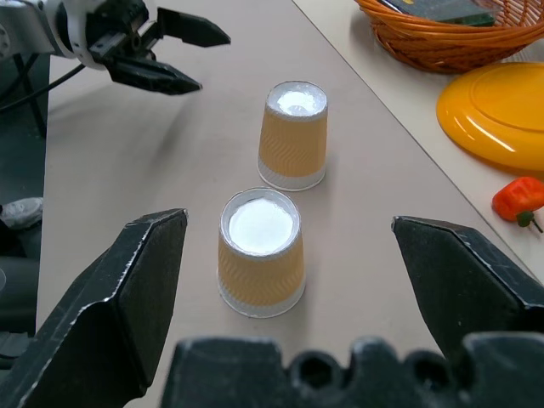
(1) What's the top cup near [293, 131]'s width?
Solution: about 2.3 inches
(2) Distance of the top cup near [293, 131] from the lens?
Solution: about 11.2 inches
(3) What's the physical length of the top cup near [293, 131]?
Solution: about 4.0 inches
